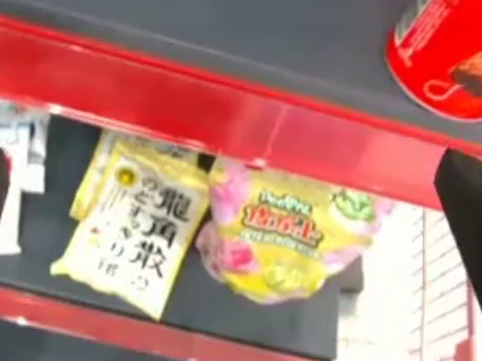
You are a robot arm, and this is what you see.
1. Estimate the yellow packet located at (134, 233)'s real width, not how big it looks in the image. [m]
roughly 0.119 metres
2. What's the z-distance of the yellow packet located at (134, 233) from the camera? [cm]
roughly 63.7 centimetres
